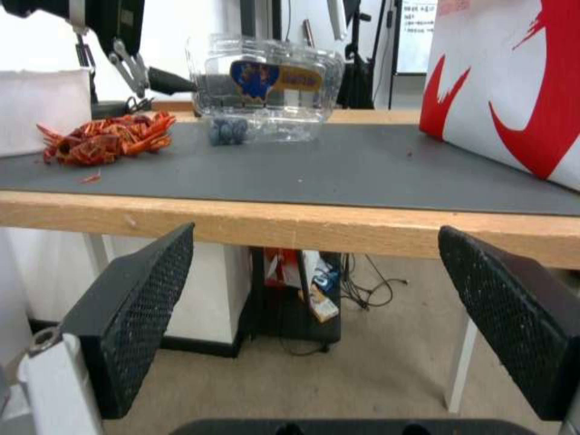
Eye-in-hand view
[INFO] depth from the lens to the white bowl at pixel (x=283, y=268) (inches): No white bowl in this image
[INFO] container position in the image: (x=265, y=91)
